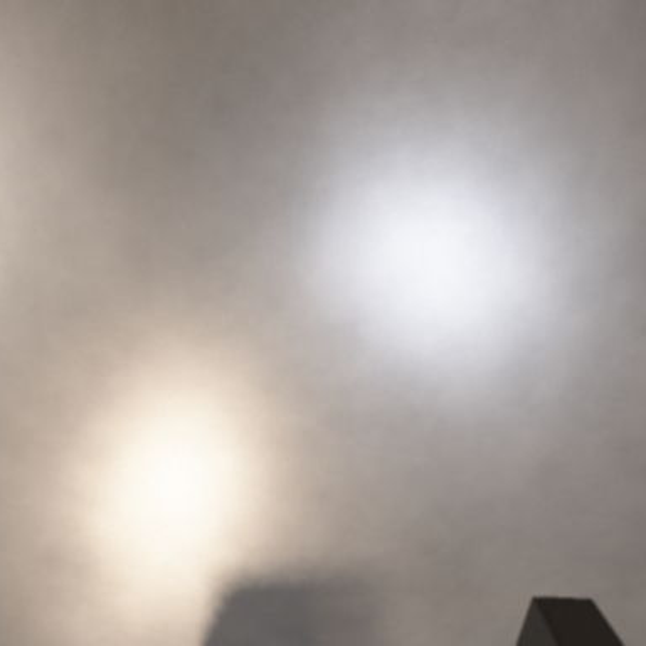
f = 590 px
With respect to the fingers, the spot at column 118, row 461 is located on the left.
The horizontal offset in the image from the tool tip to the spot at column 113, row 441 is 66 millimeters left.
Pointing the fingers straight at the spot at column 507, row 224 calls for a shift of 102 millimeters right and 29 millimeters up.
